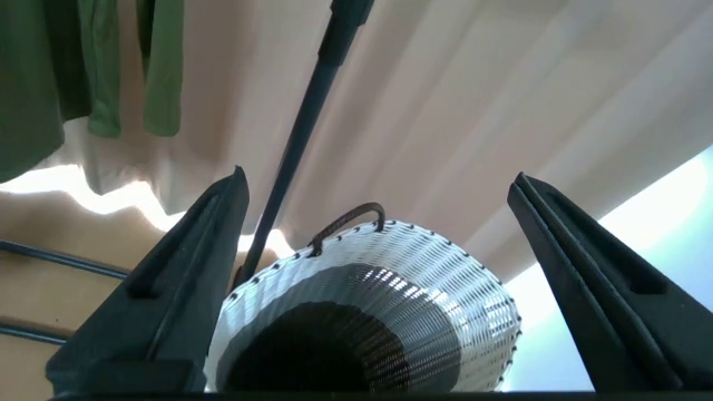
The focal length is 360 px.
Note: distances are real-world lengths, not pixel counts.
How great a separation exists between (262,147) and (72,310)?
1.532ft

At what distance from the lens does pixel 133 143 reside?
742mm

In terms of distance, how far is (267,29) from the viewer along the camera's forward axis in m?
0.576

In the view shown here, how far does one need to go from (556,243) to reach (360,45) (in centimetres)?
53.8

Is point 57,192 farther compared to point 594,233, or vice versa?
point 57,192

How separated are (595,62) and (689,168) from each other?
0.942 ft

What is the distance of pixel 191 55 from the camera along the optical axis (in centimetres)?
60.0

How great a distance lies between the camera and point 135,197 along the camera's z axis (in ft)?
2.743

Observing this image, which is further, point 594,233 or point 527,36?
point 527,36

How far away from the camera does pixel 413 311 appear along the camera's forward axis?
70.8 cm

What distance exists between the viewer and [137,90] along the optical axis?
0.644 metres

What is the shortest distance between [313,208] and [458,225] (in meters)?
0.357

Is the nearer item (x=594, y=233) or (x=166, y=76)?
(x=594, y=233)

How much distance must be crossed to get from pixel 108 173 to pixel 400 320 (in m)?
0.703

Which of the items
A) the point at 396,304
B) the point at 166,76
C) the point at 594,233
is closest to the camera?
the point at 594,233

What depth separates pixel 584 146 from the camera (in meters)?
0.713

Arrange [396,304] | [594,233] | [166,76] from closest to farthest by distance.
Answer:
1. [594,233]
2. [166,76]
3. [396,304]

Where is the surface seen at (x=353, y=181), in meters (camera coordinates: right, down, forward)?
(0.006, -0.043, 0.836)

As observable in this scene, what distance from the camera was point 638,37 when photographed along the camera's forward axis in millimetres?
555

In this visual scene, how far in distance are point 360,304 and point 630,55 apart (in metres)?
0.640

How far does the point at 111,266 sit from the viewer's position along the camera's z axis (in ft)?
2.433

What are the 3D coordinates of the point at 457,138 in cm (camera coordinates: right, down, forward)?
(21.8, -12.5, 74.7)

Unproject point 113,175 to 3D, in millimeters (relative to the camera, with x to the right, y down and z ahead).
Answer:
(-530, -54, 810)
